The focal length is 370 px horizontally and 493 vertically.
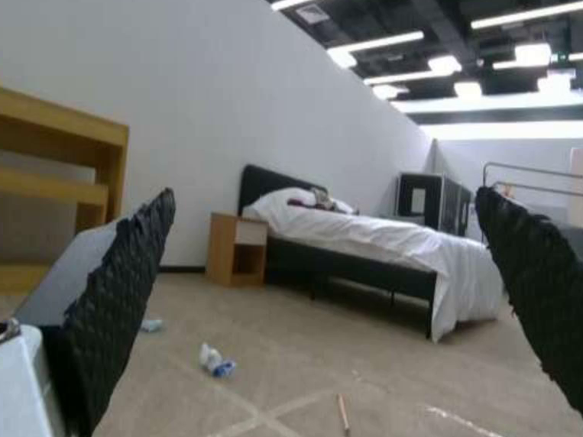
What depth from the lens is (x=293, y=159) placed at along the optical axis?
13.475ft

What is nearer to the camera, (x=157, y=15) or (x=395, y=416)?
(x=395, y=416)

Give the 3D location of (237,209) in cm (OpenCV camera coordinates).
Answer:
(-50.8, -7.0, 354.4)

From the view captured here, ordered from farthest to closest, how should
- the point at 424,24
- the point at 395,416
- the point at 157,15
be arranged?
the point at 424,24 → the point at 157,15 → the point at 395,416

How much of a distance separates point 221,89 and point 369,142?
2655 millimetres

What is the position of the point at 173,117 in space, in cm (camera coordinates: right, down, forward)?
(-94.1, -61.7, 298.7)

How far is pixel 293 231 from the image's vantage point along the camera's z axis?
308.3cm

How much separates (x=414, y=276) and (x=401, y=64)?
6.554 metres

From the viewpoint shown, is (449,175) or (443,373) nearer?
(443,373)

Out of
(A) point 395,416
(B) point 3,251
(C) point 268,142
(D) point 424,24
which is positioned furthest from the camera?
(D) point 424,24

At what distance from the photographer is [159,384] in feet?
4.034

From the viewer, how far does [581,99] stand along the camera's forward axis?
7.063 metres

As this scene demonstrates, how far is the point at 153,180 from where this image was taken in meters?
2.882

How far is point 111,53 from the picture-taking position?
8.491ft

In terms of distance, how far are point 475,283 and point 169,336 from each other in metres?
2.210

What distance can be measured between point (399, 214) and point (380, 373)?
444.3cm

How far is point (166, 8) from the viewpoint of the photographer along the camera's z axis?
9.451 feet

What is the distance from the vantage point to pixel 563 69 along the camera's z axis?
7.085 m

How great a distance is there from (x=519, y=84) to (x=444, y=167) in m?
2.342

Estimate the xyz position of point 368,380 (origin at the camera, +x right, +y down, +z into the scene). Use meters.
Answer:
(0.322, 0.499, 1.545)

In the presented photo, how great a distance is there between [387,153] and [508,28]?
291.5 centimetres

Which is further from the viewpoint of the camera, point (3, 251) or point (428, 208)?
point (428, 208)

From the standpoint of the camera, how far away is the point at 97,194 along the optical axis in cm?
218.1
